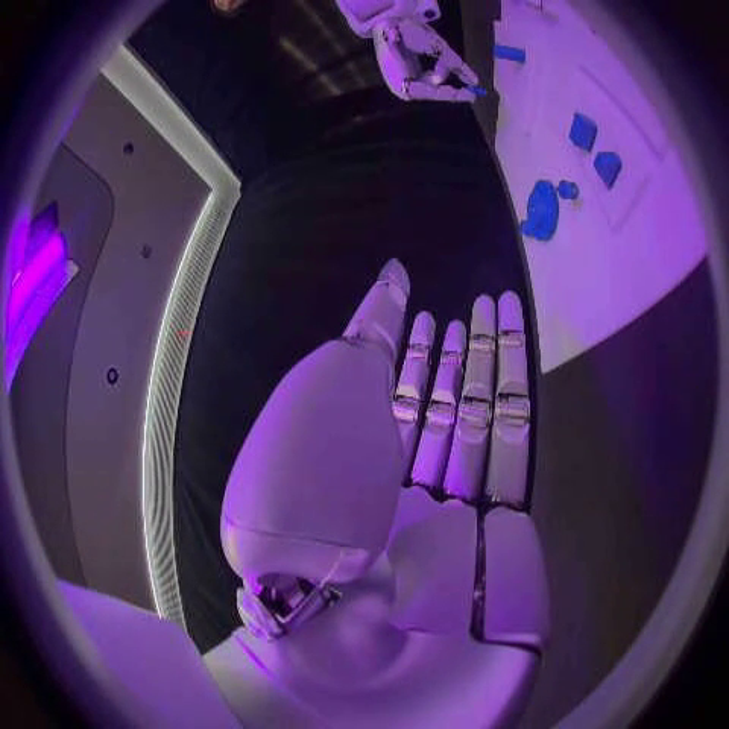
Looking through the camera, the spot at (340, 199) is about 80.7 cm away.
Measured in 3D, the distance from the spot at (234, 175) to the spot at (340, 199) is 119.4 cm.
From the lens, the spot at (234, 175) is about 118.6 cm away.
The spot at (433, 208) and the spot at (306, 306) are 56.4 cm apart.
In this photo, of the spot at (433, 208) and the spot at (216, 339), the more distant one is the spot at (216, 339).
